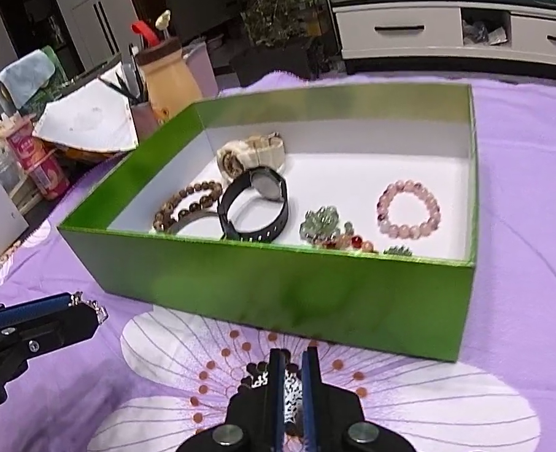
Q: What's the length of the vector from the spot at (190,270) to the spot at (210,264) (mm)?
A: 20 millimetres
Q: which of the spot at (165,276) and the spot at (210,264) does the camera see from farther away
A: the spot at (165,276)
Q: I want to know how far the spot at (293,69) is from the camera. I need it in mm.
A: 1737 millimetres
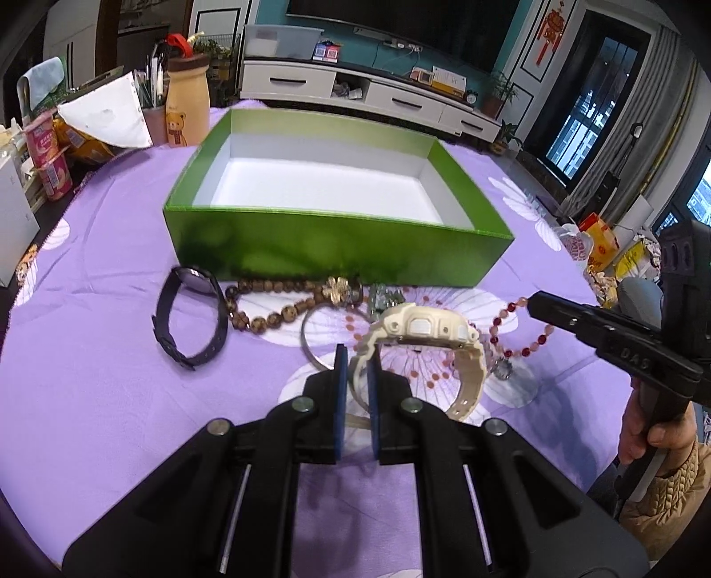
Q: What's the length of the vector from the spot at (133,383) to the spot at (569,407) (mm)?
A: 393 millimetres
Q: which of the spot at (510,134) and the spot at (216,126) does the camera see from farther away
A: the spot at (510,134)
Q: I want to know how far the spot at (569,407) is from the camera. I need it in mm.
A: 202 millimetres
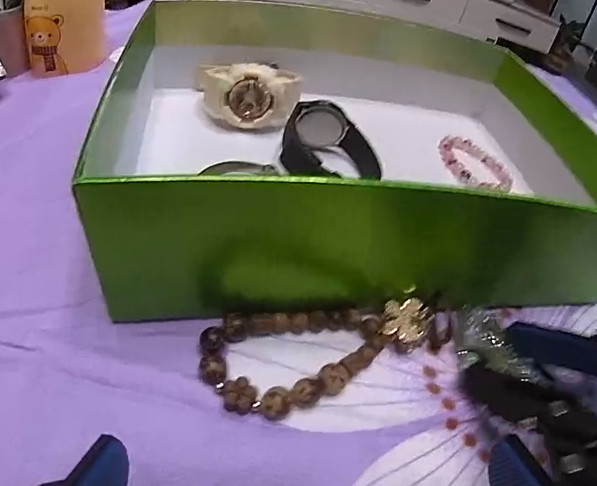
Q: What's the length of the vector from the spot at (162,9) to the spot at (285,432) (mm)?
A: 268 millimetres
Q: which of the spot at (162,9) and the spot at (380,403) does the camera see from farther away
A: the spot at (162,9)
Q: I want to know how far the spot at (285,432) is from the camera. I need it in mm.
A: 152 millimetres
